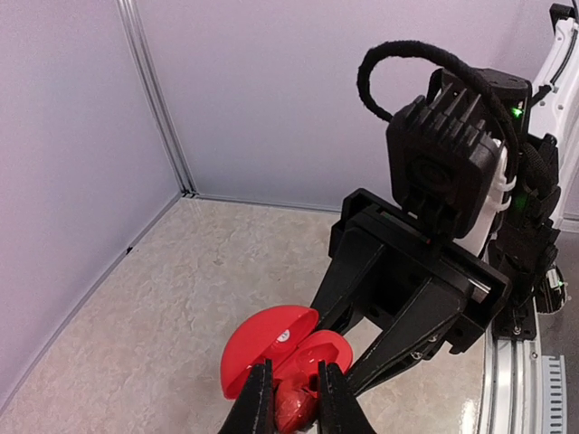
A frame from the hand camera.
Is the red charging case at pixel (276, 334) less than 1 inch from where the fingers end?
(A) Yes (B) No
(A) Yes
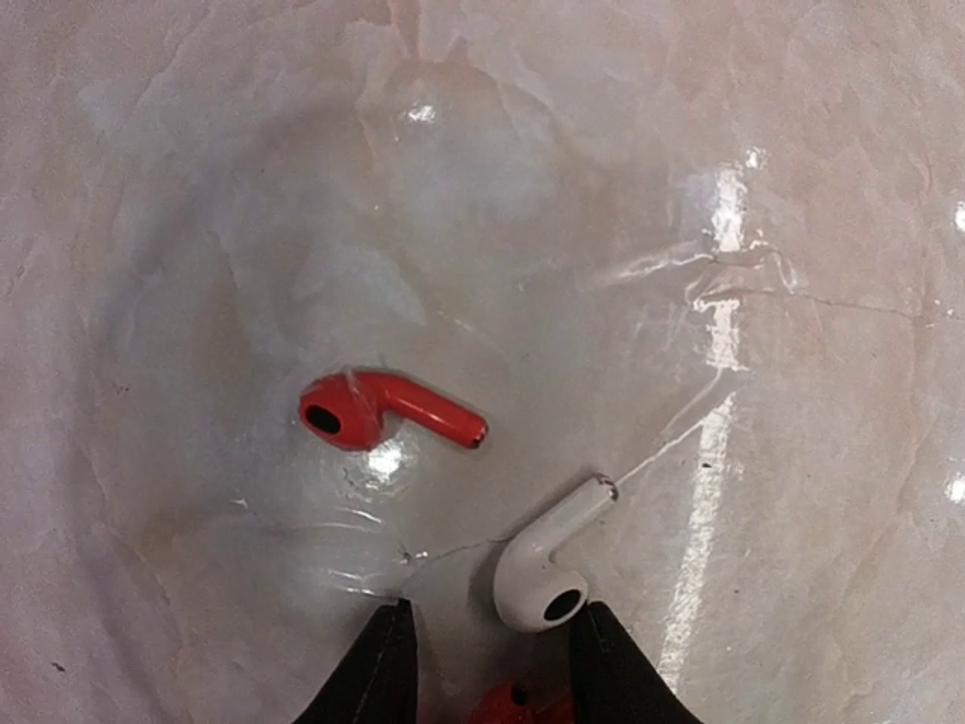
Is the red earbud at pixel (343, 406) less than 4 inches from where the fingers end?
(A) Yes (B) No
(A) Yes
